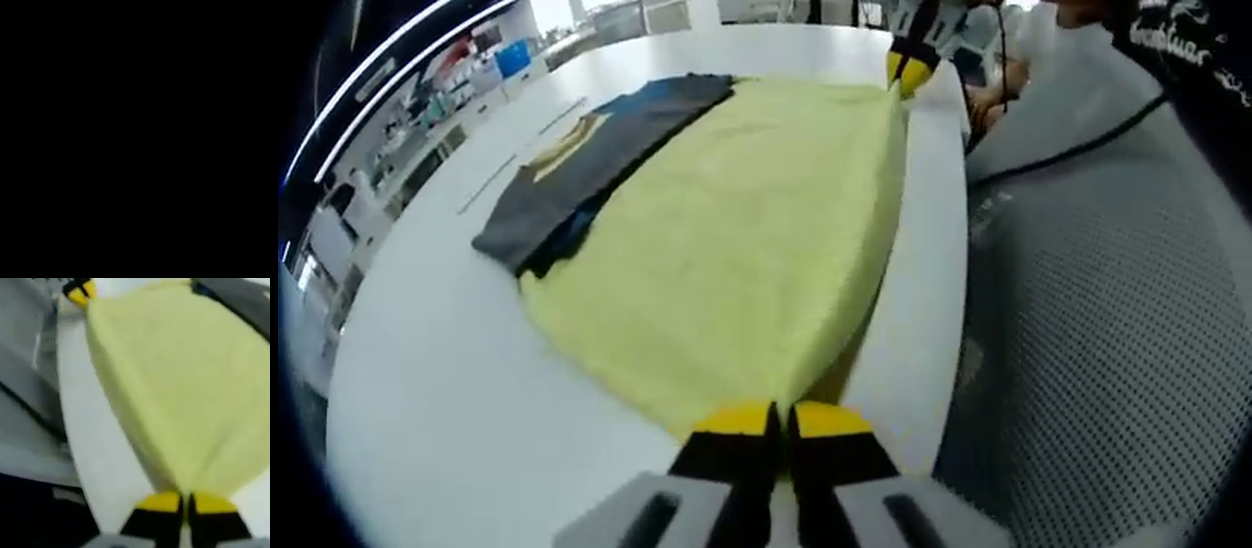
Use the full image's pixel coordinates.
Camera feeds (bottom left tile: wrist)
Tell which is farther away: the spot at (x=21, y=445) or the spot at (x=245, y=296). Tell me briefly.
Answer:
The spot at (x=245, y=296).
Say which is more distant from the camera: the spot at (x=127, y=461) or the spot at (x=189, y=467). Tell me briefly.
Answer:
The spot at (x=127, y=461), by depth.
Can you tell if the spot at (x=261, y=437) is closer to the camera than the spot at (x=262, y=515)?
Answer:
no
